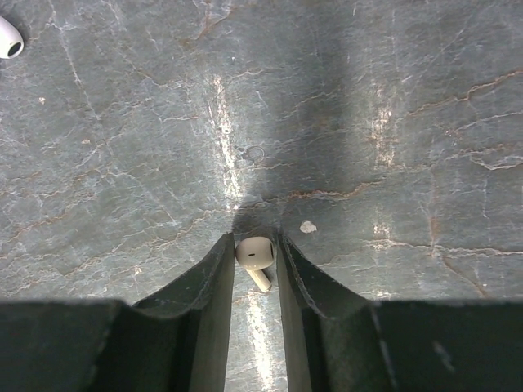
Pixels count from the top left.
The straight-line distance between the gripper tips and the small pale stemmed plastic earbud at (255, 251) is 0.5 centimetres.
